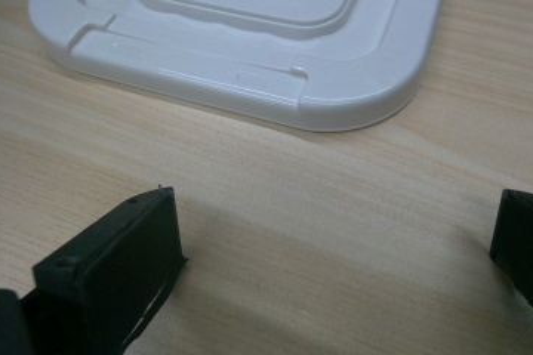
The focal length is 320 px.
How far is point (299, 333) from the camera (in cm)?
8.7
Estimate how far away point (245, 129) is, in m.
0.12
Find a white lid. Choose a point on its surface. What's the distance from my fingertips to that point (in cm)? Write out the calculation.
Where the fingertips would meet: at (331, 196), depth: about 11.2 cm
White lid: at (310, 64), depth: about 11.6 cm
Ahead = object depth - fingertip depth = 11.6 - 11.2 = 0.4 cm
Right of the fingertips: about -0.7 cm
Down from the fingertips: about -4.7 cm
Distance = sqrt(ahead^2 + right^2 + down^2) = sqrt(0.4^2 + (-0.7)^2 + (-4.7)^2) = 4.8 cm
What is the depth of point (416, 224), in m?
0.10
